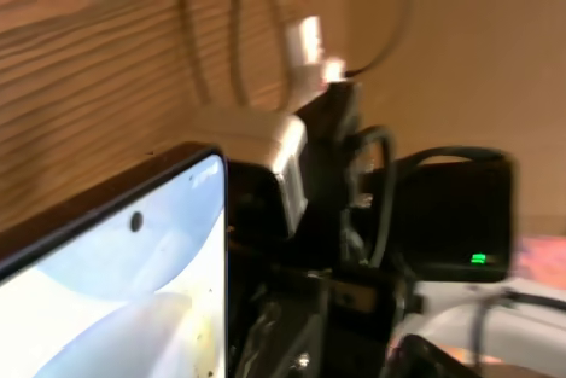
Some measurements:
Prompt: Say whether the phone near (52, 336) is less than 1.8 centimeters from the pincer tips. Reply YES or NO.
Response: NO

